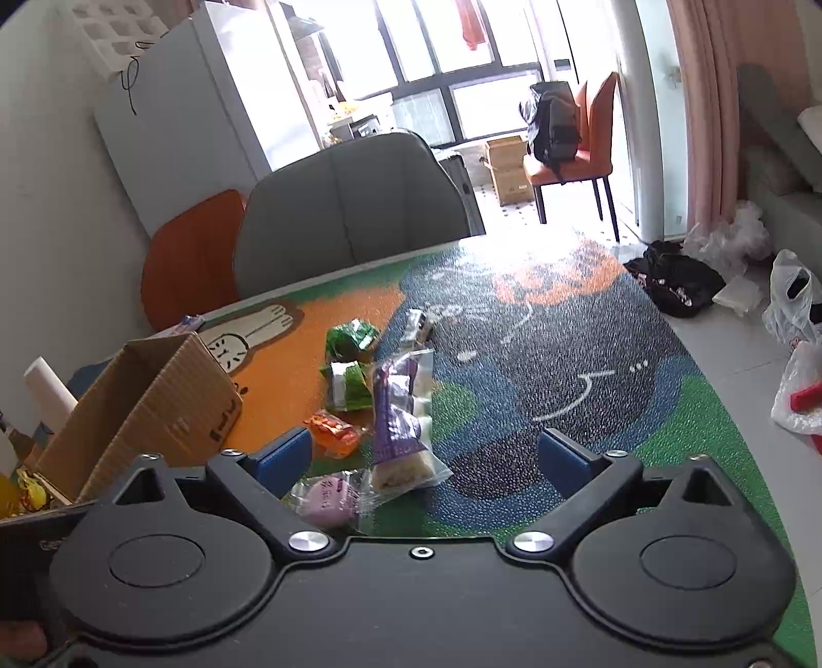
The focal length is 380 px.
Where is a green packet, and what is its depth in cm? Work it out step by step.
Position in the image: (349, 341)
Endpoints: (325, 340), (377, 340)
Span in the image = 377 - 325 = 52 px
Real span ~ 5.1 cm
Depth = focal length * real span / span in the image = 380 * 5.1 / 52 = 37.3 cm
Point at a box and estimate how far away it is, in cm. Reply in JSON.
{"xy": [503, 156], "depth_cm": 229.2}
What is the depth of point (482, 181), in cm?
282.9
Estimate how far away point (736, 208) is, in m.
1.225
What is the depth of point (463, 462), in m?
0.247
